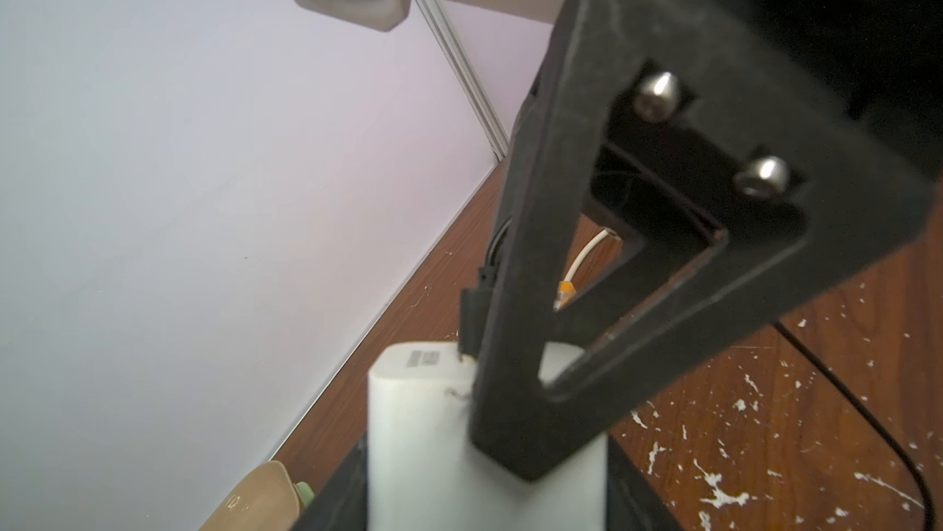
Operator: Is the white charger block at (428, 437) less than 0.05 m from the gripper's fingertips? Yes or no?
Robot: Yes
